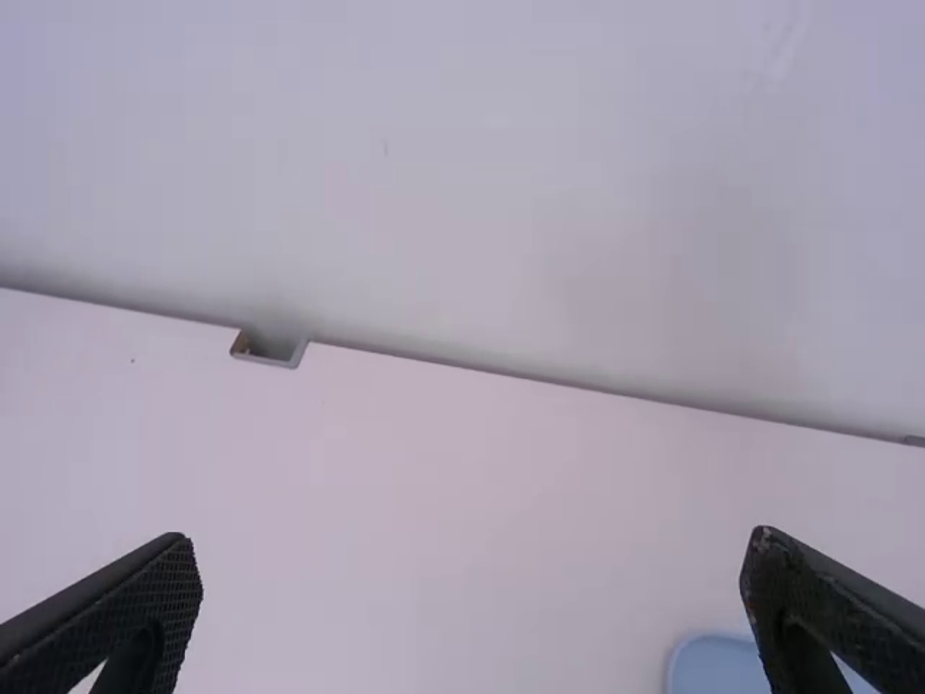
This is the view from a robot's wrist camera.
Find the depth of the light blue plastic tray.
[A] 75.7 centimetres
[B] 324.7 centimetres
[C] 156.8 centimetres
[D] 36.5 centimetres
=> D
